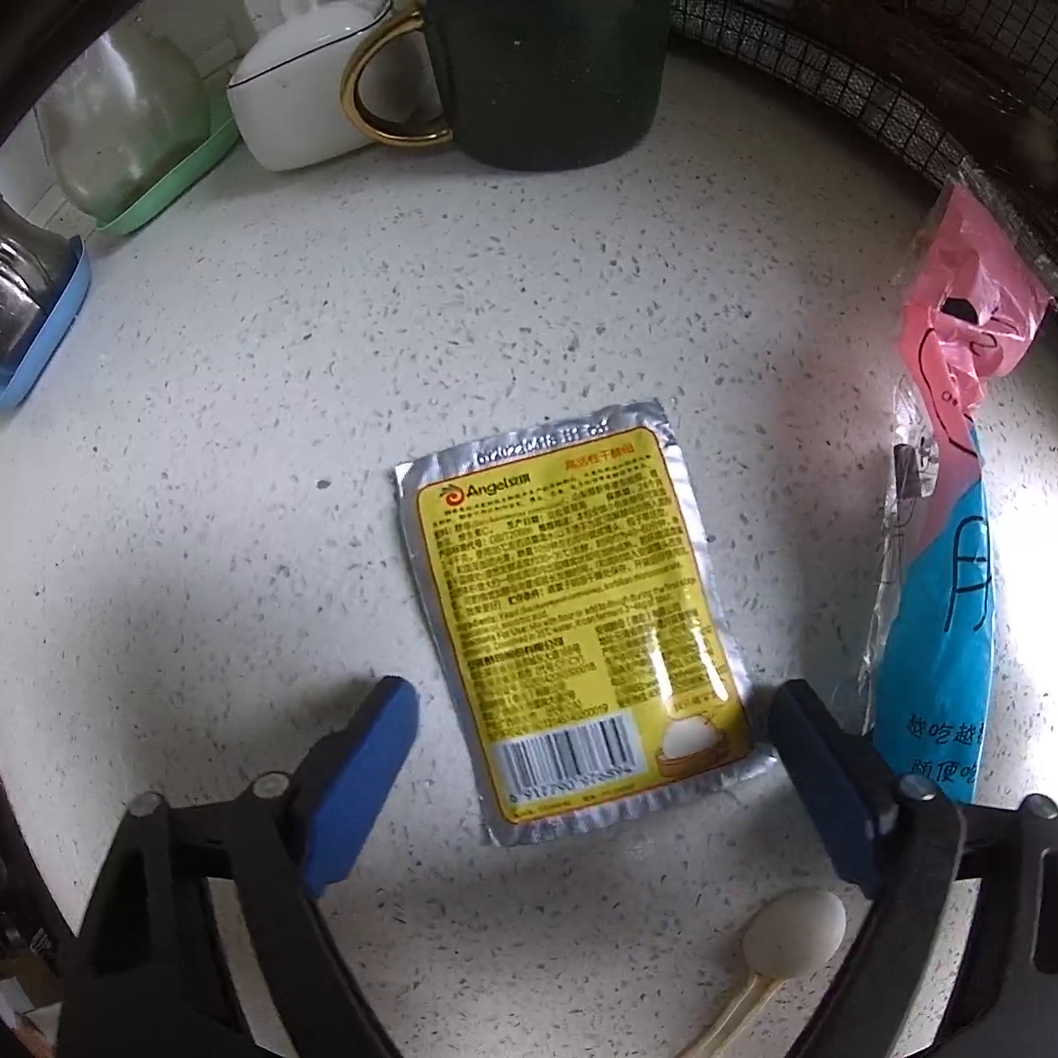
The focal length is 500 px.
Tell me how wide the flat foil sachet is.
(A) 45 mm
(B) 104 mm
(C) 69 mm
C
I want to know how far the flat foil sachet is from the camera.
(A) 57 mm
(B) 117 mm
B
